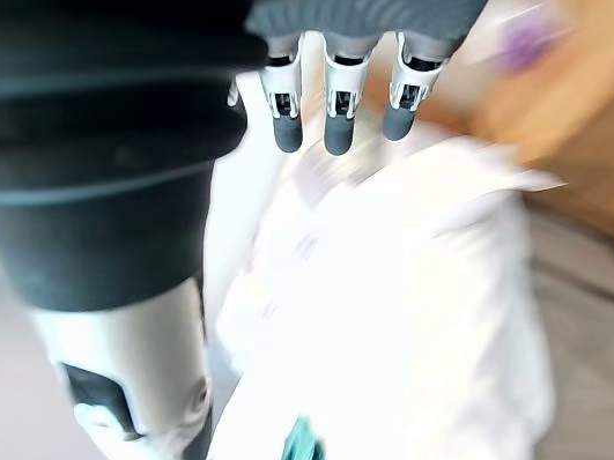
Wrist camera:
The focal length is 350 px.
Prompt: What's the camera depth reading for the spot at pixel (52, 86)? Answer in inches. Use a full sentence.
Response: The spot at pixel (52, 86) is at a depth of 1.8 inches.

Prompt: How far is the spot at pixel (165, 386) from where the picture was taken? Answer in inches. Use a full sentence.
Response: From where the picture was taken, the spot at pixel (165, 386) is about 3.1 inches away.

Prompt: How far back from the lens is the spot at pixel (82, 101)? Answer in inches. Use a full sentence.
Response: The camera depth at the spot at pixel (82, 101) is 1.9 inches.

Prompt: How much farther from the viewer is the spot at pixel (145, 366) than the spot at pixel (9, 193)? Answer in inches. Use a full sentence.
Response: Behind the spot at pixel (9, 193), at a greater camera distance, sits the spot at pixel (145, 366), by 1.0 inches.

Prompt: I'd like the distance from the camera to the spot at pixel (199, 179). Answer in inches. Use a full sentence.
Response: From where the picture was taken, the spot at pixel (199, 179) is about 2.6 inches away.

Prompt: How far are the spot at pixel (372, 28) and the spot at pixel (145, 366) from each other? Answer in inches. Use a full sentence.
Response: As the crow flies, the spot at pixel (372, 28) to the spot at pixel (145, 366) is 3.4 inches.

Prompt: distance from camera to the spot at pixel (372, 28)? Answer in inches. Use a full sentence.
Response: The spot at pixel (372, 28) has a depth from the camera of 2.9 inches.

